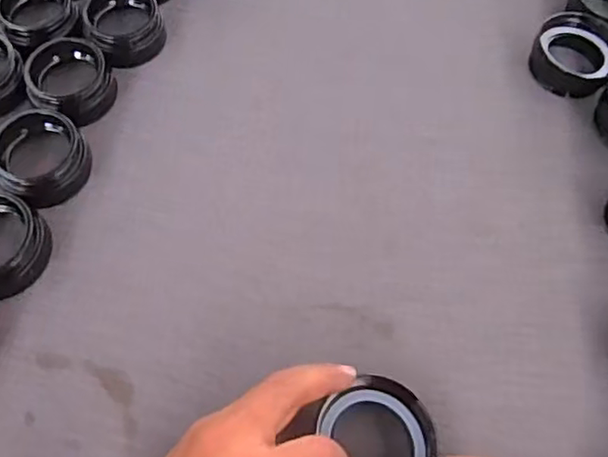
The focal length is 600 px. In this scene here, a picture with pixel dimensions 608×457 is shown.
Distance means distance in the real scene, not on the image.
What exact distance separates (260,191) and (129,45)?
0.537ft

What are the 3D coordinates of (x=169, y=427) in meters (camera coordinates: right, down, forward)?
(-0.082, 0.118, 0.380)

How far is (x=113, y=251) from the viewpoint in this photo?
1.378 ft

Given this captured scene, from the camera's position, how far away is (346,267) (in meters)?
0.43

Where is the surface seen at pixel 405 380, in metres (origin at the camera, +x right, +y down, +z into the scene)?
(0.062, 0.093, 0.402)

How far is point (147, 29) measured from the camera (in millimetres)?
476

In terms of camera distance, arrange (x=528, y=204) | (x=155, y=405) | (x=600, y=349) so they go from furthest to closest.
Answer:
(x=528, y=204) > (x=600, y=349) > (x=155, y=405)

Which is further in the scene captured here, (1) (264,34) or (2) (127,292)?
(1) (264,34)

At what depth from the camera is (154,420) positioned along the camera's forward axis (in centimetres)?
38.1

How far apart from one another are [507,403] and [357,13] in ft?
1.10

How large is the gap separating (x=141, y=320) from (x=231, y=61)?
0.23m

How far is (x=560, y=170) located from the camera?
0.49 m

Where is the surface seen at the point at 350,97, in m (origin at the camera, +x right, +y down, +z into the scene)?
(0.038, -0.110, 0.495)

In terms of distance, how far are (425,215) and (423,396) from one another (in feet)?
0.42

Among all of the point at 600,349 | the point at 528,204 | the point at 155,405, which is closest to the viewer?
the point at 155,405

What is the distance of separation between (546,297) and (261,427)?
0.23m

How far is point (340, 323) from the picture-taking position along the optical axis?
0.41 metres

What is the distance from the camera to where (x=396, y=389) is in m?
0.36

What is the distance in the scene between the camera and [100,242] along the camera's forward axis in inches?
16.56

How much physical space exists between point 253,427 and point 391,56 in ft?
1.07

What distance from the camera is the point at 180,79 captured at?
48.5 cm

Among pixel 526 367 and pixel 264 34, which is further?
pixel 264 34

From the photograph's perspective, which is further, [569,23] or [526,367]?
[569,23]
